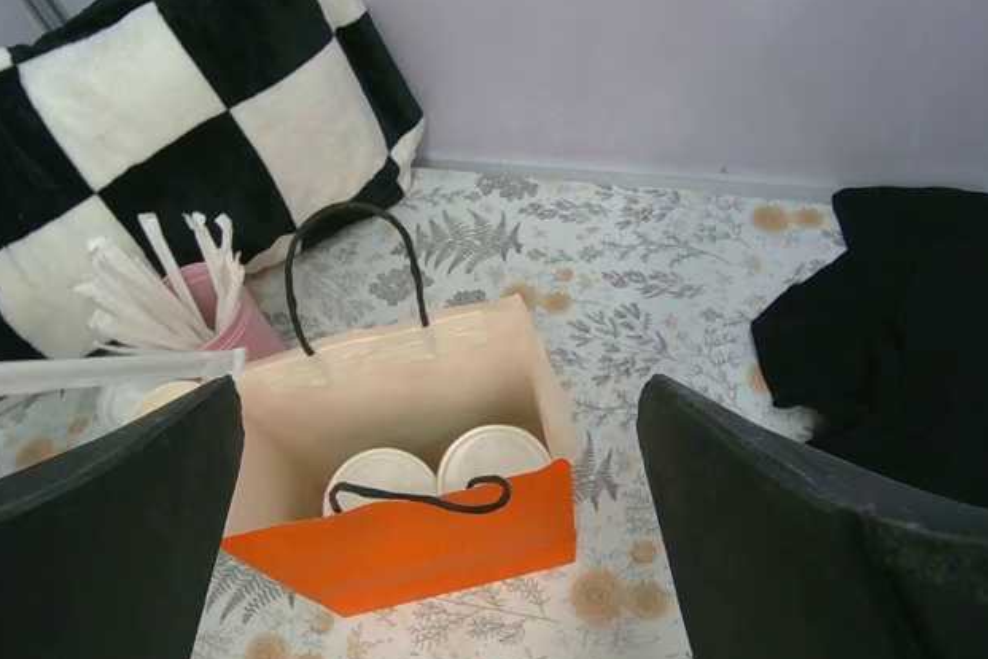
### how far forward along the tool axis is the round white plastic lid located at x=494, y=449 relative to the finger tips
Approximately 16.6 centimeters.

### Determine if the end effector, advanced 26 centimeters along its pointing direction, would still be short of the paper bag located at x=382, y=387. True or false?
false

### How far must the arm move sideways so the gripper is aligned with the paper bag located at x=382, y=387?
Just about 4.3 centimeters to the left.

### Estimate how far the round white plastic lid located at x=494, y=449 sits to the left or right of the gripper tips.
3.9 centimeters to the right.

